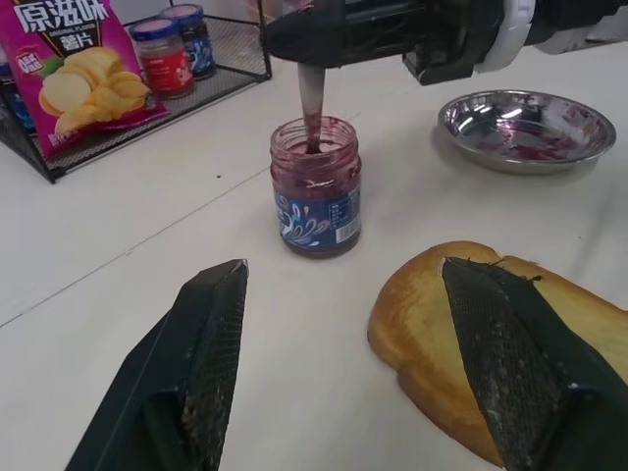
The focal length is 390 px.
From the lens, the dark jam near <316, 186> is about 21.6 centimeters away.
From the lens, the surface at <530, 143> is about 34.5 centimeters away.
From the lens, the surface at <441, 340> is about 18.4 centimeters away.
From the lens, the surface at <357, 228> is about 25.2 centimeters away.
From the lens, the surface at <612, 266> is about 23.6 centimeters away.
